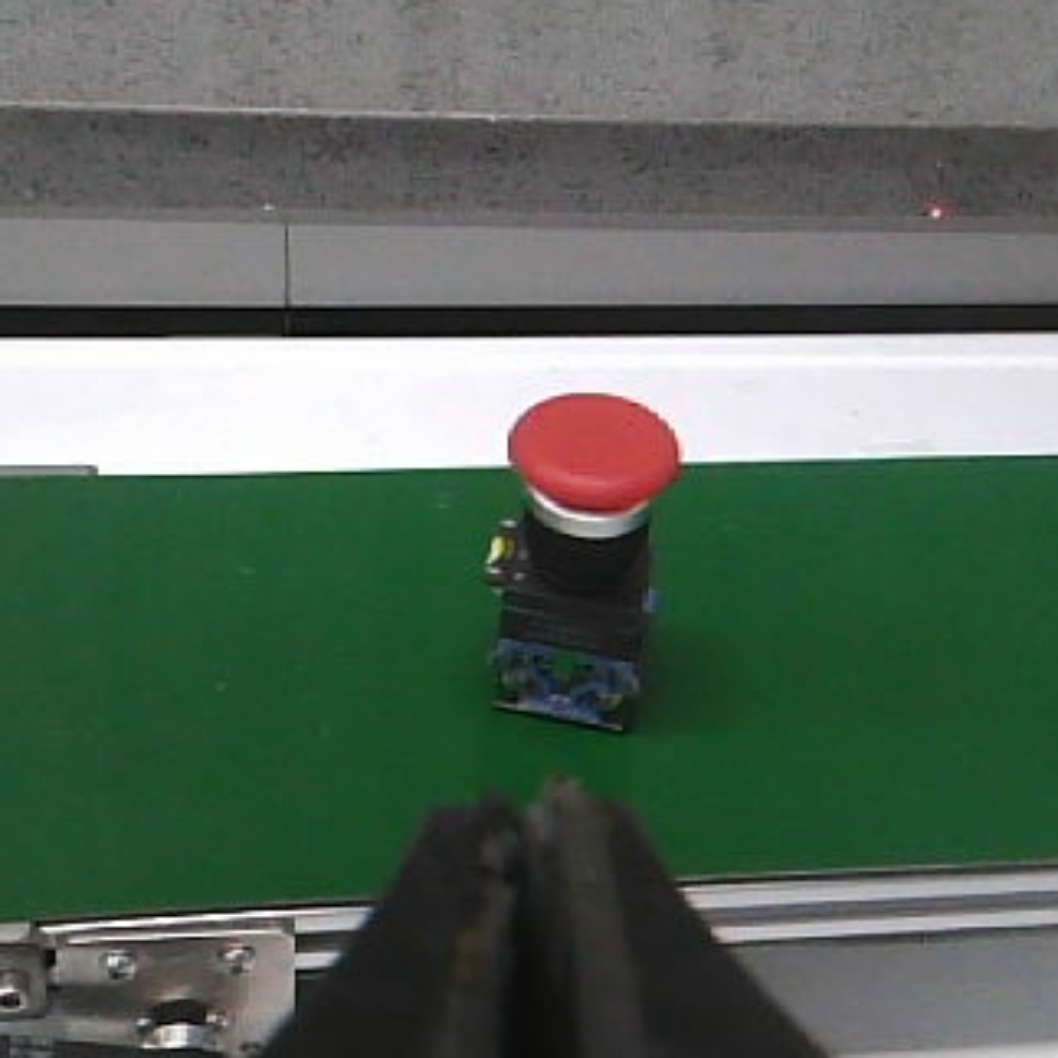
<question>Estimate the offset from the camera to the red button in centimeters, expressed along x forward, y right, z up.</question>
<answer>35.4, 1.5, 2.0</answer>
